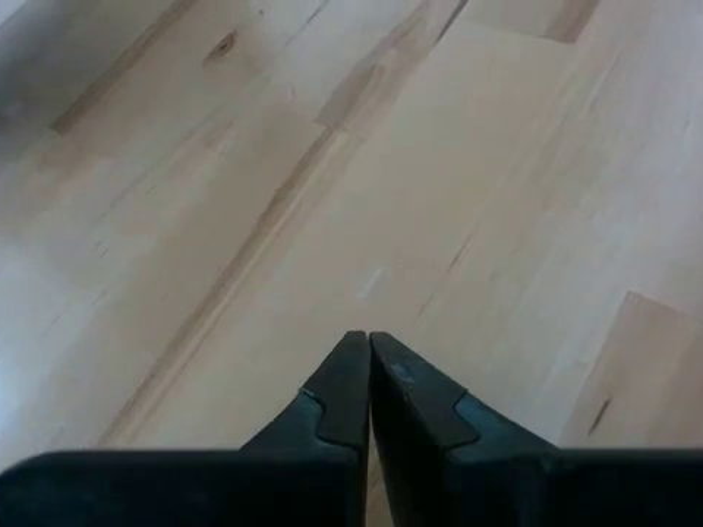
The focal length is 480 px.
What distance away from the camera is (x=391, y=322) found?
129 mm

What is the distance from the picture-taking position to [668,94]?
14.9 cm

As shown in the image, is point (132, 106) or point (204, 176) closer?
point (204, 176)

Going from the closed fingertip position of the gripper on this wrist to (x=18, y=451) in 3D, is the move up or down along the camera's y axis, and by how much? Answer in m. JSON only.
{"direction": "down", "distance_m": 0.034}

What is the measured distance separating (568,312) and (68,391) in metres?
0.142

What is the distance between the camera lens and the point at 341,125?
0.545ft

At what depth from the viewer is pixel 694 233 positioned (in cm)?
12.7

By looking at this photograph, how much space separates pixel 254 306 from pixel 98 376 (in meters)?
0.051

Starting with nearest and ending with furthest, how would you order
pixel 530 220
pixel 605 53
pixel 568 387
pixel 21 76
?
pixel 568 387, pixel 530 220, pixel 605 53, pixel 21 76

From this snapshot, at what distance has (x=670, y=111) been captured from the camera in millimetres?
146

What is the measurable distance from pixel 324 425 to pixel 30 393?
0.395ft

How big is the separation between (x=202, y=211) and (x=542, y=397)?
11.6 centimetres

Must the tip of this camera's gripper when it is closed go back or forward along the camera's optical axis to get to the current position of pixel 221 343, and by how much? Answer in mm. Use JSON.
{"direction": "forward", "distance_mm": 25}

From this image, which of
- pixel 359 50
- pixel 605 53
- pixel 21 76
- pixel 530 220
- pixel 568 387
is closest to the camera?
pixel 568 387

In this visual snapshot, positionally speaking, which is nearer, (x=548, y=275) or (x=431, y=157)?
(x=548, y=275)

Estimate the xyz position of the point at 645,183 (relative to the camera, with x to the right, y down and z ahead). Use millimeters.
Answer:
(82, -22, 137)

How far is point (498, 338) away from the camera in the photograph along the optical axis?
4.83 inches

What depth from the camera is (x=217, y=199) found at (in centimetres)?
16.0

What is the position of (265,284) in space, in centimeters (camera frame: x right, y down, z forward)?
(-2.6, 0.6, 14.1)

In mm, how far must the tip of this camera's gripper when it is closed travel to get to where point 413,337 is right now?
21

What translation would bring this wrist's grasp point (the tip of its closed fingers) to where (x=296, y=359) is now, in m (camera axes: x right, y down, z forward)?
(-0.019, 0.006, 0.019)

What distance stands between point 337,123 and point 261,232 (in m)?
0.048

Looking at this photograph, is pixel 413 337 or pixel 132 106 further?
pixel 132 106

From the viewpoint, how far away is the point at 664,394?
0.111 m

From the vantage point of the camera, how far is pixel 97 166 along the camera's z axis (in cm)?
17.7

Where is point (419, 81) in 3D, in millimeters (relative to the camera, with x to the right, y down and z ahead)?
(24, -64, 170)

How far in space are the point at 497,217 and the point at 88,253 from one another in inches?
5.28
